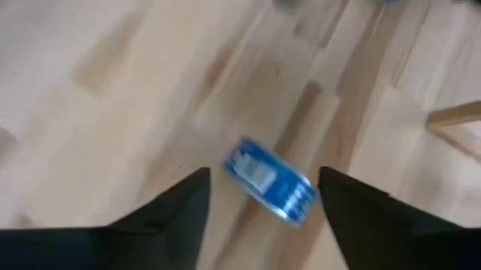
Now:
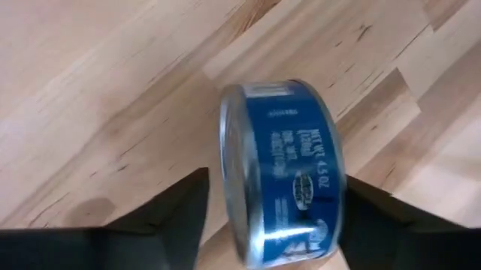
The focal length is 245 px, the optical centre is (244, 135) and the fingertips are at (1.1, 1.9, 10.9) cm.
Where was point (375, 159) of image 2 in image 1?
[320, 148]
